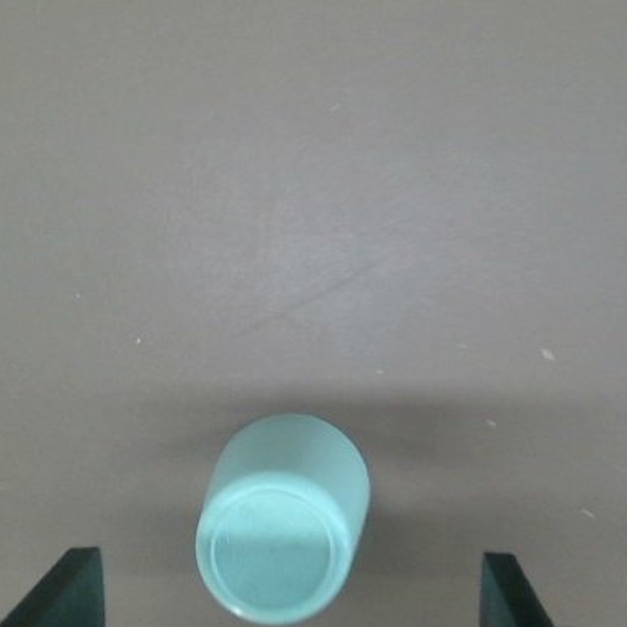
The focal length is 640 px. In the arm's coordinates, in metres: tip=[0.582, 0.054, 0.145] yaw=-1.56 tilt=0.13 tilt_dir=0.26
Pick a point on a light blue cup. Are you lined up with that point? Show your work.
Light blue cup: pixel (287, 501)
Where the gripper would land: (314, 504)
Gap right in the picture ~ -0.010 m
Gap up in the picture ~ 0.001 m
Picture right, in the arm's axes = (cos(yaw), sin(yaw)) = (cos(-1.56), sin(-1.56)) = (0.011, -1.000)
Picture up, in the arm's axes = (-sin(yaw), cos(yaw)) = (1.000, 0.011)
Move = gap right * picture right + gap up * picture up = -0.010 * (0.011, -1.000) + 0.001 * (1.000, 0.011) = (0.001, 0.010) m
New position = tip + move = (0.582, 0.054) + (0.001, 0.010) = (0.583, 0.064) m
Distance to move = sqrt(0.001**2 + 0.010**2) = 0.010 m
Lined up (within 0.02 m)? 0.010 < 0.02, so yes
